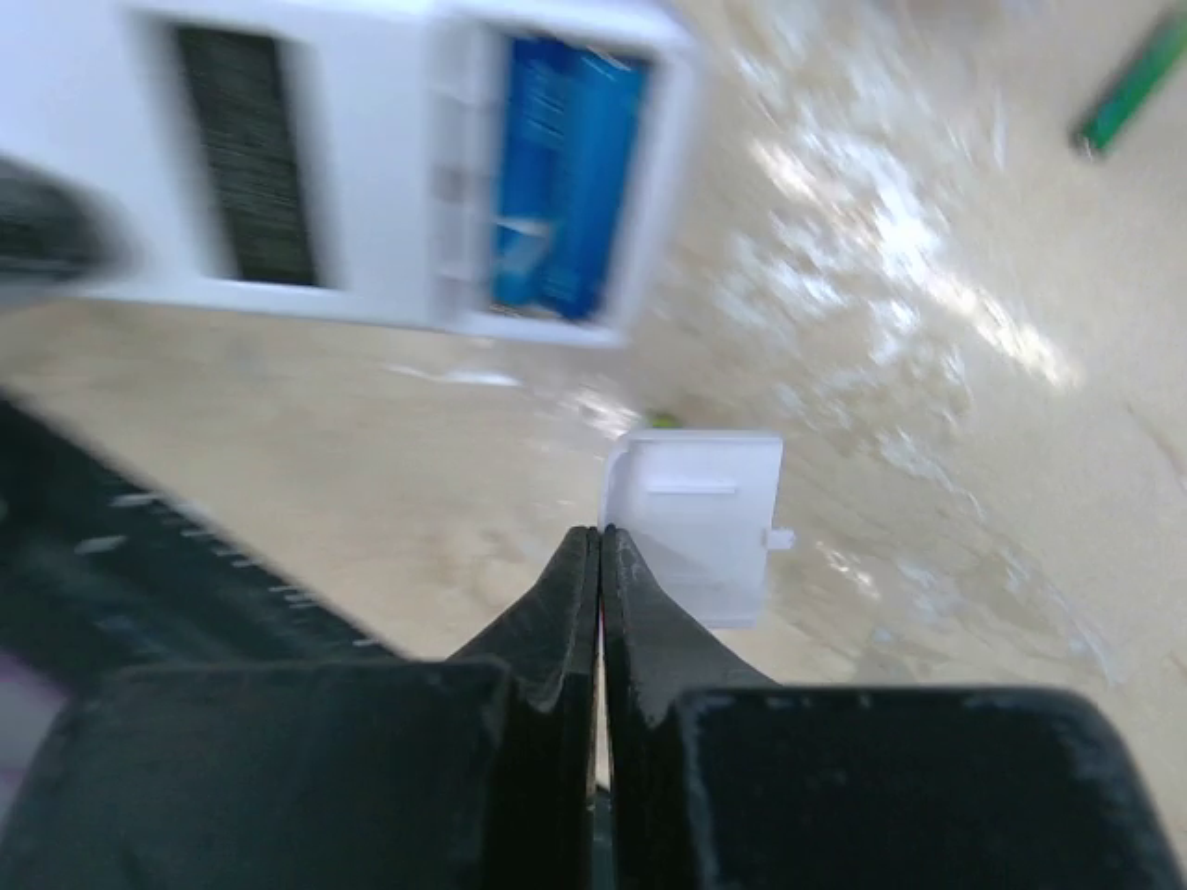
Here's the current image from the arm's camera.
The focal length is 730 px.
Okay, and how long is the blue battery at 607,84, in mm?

40 mm.

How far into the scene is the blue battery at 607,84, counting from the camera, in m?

0.097 m.

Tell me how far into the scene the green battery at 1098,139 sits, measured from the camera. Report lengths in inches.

8.3 in.

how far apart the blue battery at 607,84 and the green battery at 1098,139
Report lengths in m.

0.189 m.

